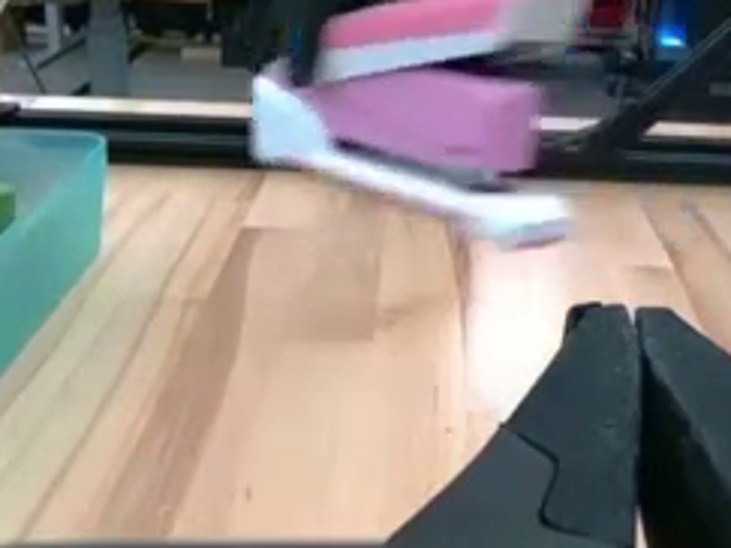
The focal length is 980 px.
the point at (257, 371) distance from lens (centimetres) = 49
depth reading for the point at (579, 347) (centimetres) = 9
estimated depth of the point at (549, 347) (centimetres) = 51
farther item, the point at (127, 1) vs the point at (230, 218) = point at (127, 1)
